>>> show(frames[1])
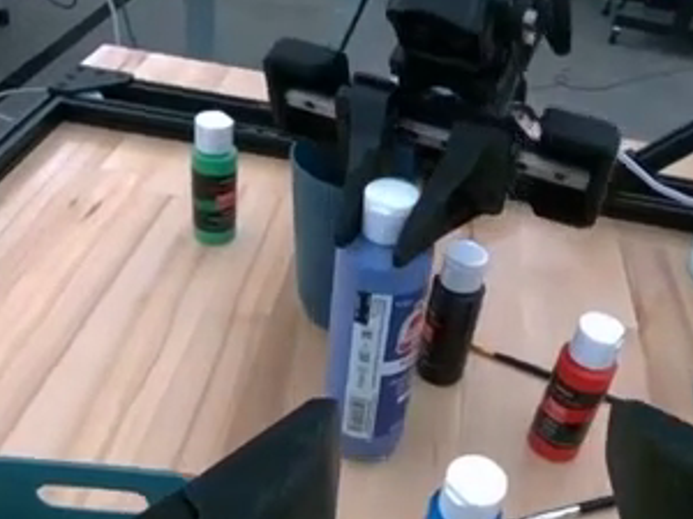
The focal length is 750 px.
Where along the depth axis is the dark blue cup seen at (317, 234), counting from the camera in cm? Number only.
47.5
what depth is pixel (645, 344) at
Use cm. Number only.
55.1
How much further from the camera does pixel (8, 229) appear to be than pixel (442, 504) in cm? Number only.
26.7
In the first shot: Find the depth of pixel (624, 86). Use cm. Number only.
326.3
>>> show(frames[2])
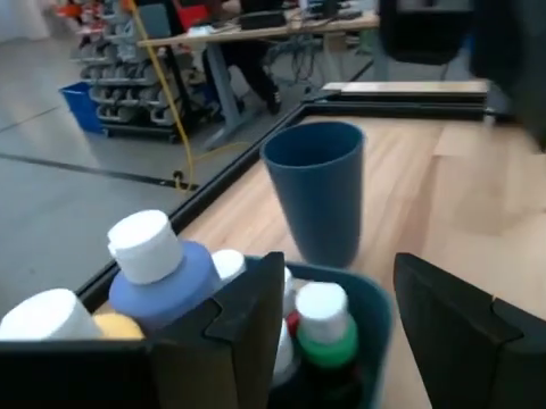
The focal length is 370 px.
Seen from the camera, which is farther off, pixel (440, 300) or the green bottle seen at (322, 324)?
green bottle seen at (322, 324)
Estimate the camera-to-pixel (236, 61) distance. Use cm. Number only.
285.0
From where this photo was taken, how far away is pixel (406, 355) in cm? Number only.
26.0
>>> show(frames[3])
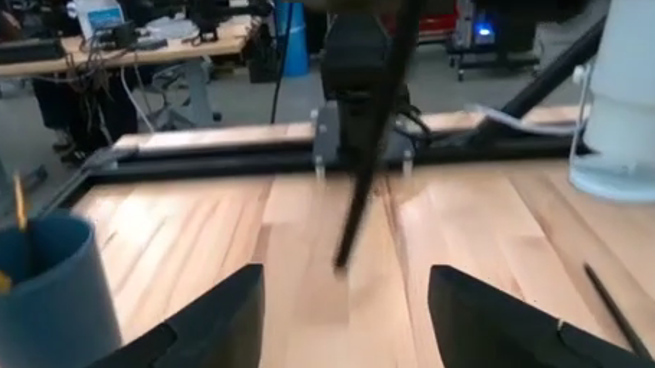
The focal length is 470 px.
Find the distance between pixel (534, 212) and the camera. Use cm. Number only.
47.7
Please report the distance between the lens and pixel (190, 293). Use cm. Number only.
40.1
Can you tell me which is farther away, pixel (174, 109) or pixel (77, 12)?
pixel (174, 109)
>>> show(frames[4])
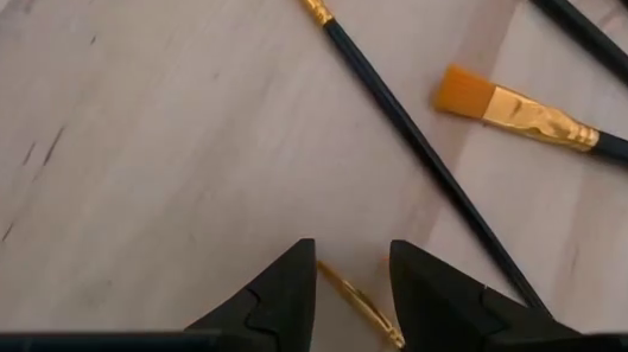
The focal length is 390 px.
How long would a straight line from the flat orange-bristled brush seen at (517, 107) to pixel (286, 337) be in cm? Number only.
10.7
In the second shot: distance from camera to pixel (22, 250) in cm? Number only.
215.4
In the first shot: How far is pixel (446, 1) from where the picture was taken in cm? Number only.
33.6
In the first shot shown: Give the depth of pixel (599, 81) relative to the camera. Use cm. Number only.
324.9
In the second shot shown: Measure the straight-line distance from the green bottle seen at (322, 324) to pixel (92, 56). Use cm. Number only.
328.5
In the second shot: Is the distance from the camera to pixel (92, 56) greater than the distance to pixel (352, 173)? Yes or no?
Yes.
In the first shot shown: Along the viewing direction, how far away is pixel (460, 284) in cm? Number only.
45.0
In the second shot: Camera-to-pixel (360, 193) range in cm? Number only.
30.5
